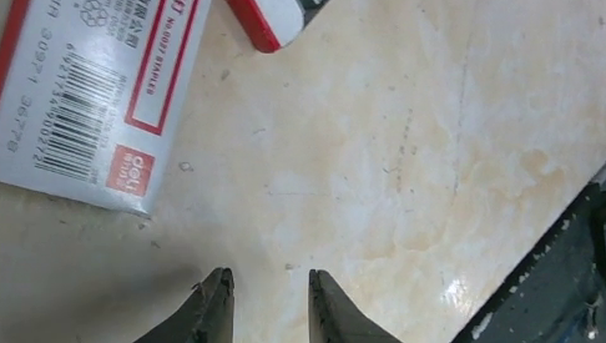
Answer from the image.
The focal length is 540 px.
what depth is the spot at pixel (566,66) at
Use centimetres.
30.3 centimetres
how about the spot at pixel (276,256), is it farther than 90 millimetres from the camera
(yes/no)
yes
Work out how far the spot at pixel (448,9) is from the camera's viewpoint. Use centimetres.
22.4 centimetres
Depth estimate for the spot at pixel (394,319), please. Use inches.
8.4 inches
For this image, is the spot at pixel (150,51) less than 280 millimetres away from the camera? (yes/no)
yes
